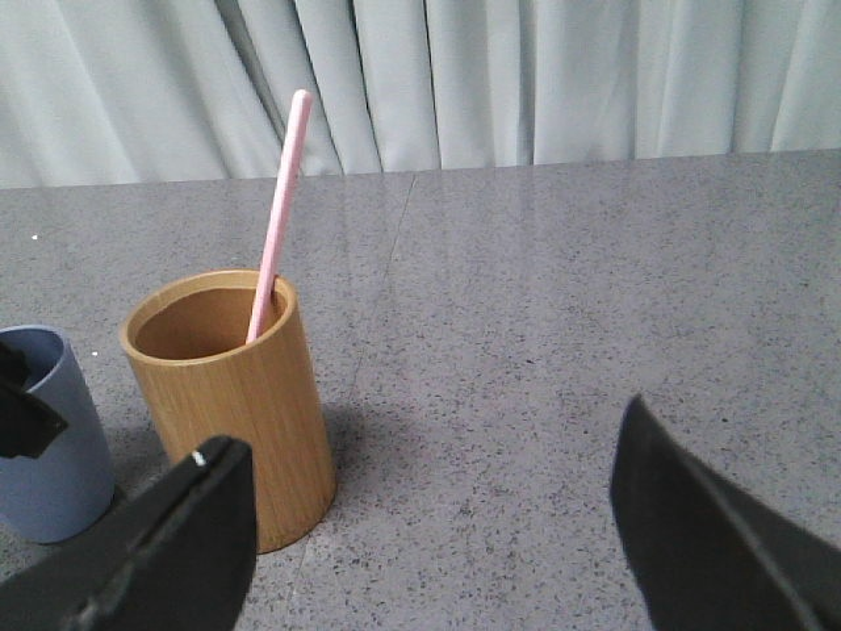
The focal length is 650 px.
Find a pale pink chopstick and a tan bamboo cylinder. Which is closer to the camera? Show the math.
Pale pink chopstick: at (302, 101), depth ≈ 31.1 cm
Tan bamboo cylinder: at (208, 384), depth ≈ 28.2 cm
Comparison: 28.2 < 31.1
Answer: tan bamboo cylinder
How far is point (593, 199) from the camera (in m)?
0.66
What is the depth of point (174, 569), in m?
0.09
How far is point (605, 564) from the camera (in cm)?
32.2
